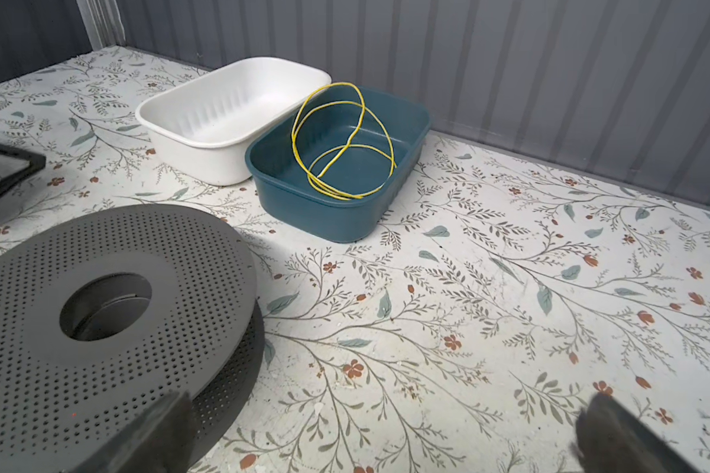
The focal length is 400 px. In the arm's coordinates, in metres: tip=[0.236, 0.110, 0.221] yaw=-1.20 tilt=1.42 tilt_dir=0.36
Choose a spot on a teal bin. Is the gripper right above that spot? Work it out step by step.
Teal bin: pixel (340, 220)
Spot straight below the gripper: below the picture
Error right in the picture ~ -0.031 m
Error up in the picture ~ 0.262 m
Picture right, in the arm's axes = (cos(yaw), sin(yaw)) = (cos(-1.20), sin(-1.20)) = (0.362, -0.932)
Picture up, in the arm's axes = (-sin(yaw), cos(yaw)) = (0.932, 0.362)
Move = error right * picture right + error up * picture up = -0.031 * (0.362, -0.932) + 0.262 * (0.932, 0.362) = (0.233, 0.124) m
Goal = tip + move = (0.236, 0.110) + (0.233, 0.124) = (0.469, 0.234) m
Length of the move = sqrt(0.233**2 + 0.124**2) = 0.264 m
Lined up (within 0.02 m)? 0.264 >= 0.02, so no
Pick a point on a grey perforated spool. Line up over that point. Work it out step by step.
Grey perforated spool: pixel (16, 398)
Spot straight below the gripper: below the picture
Error right in the picture ~ -0.196 m
Error up in the picture ~ 0.072 m
Picture right, in the arm's axes = (cos(yaw), sin(yaw)) = (cos(-1.20), sin(-1.20)) = (0.362, -0.932)
Picture up, in the arm's axes = (-sin(yaw), cos(yaw)) = (0.932, 0.362)
Move = error right * picture right + error up * picture up = -0.196 * (0.362, -0.932) + 0.072 * (0.932, 0.362) = (-0.004, 0.209) m
Goal = tip + move = (0.236, 0.110) + (-0.004, 0.209) = (0.232, 0.319) m
Length of the move = sqrt((-0.004)**2 + 0.209**2) = 0.209 m
Already lined up (within 0.02 m)? 0.209 >= 0.02, so no
